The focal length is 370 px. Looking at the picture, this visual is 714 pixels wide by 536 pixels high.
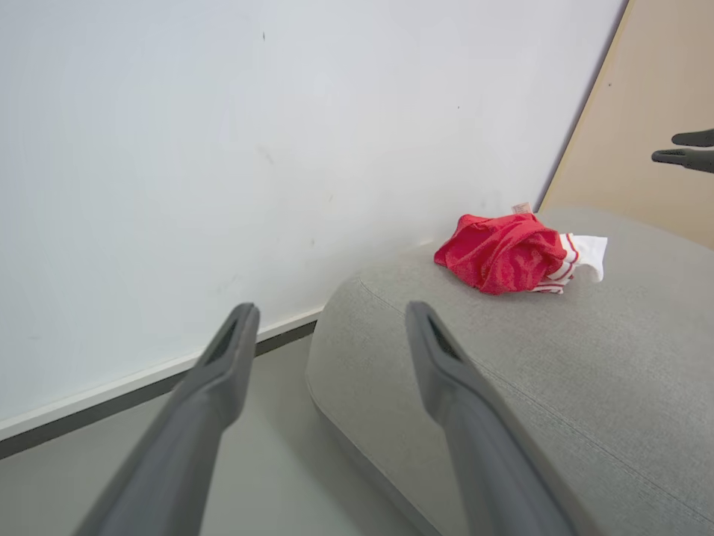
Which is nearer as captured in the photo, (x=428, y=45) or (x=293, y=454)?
(x=293, y=454)

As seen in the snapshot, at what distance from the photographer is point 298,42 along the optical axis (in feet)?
1.79

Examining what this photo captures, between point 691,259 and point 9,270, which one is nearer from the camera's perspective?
point 9,270

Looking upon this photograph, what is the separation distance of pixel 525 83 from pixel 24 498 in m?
1.44

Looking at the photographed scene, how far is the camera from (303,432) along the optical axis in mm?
646

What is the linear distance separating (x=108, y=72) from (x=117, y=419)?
539 millimetres

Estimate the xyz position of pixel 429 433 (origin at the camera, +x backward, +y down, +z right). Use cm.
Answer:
(-42.3, 19.4, 8.5)

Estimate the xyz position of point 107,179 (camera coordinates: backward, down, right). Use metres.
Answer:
(-0.437, -0.114, -0.318)

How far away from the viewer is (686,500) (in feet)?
0.99

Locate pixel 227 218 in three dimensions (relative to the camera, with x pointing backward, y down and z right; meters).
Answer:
(-0.590, -0.082, -0.215)

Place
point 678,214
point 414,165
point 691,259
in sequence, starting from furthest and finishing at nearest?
point 678,214
point 414,165
point 691,259

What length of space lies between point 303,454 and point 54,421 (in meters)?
0.41

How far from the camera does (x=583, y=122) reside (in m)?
1.44

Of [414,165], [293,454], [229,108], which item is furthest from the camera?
[414,165]

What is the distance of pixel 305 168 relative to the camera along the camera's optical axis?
0.66 metres

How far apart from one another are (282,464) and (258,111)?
0.57 m

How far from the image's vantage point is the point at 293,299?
0.80 m

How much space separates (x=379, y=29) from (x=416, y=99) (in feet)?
0.60

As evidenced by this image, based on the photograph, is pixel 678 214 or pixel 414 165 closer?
pixel 414 165

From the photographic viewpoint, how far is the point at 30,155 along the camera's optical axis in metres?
0.37

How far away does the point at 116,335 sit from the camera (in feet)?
1.75

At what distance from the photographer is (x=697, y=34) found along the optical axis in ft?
3.90

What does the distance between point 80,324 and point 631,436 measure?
676 mm
